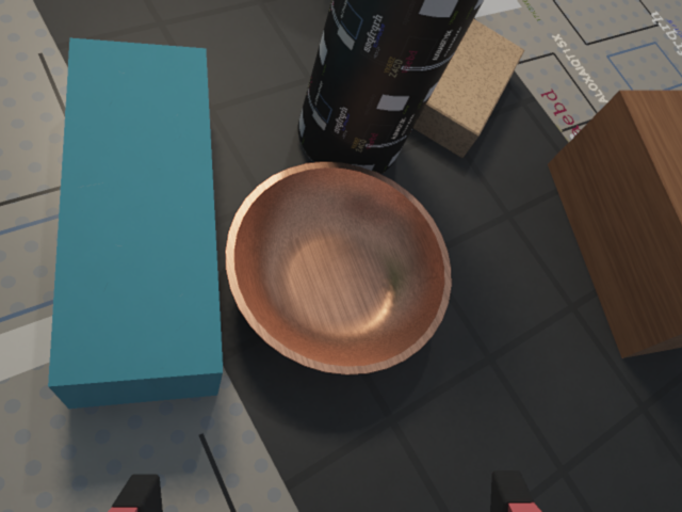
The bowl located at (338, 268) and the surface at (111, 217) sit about 10 cm from each other.
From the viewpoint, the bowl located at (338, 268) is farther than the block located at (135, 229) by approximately 5 cm.
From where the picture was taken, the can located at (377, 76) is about 23 cm away.
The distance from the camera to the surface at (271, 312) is 25 cm.
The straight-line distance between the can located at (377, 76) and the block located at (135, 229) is 11 cm.
